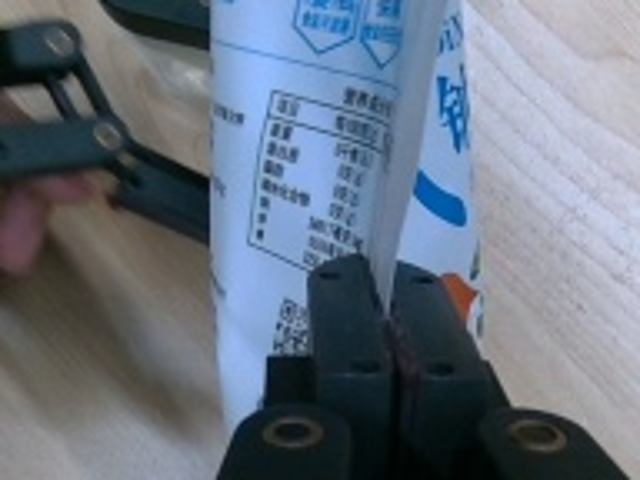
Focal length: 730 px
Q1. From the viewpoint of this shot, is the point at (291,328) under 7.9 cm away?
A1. nope

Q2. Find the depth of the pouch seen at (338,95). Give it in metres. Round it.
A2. ~0.12 m

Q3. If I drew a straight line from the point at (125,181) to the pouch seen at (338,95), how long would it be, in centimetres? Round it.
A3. ~7 cm

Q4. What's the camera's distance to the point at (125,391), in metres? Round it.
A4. ~0.24 m

